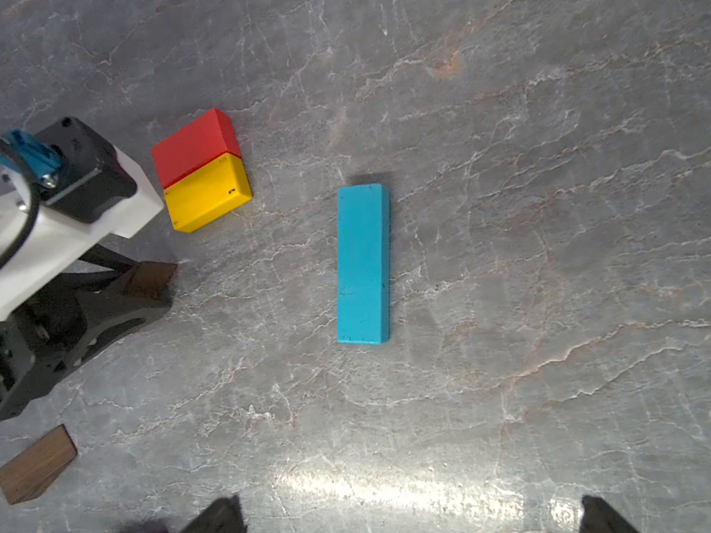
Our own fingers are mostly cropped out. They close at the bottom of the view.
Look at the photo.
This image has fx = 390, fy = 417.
[request] Which side of the fingers is the yellow brick on, and how far over? In millimetres, please. Answer in JSON. Use signs: + is right.
[reply] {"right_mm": -128}
[request] how far up or down should you move the gripper, in its own frame, to line up on the yellow brick? In millimetres, please. Answer in JSON. Use signs: + is down.
[reply] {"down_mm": -39}
[request] tool tip to the brown block, distance please
In millimetres, please. Answer in JSON.
[reply] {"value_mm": 373}
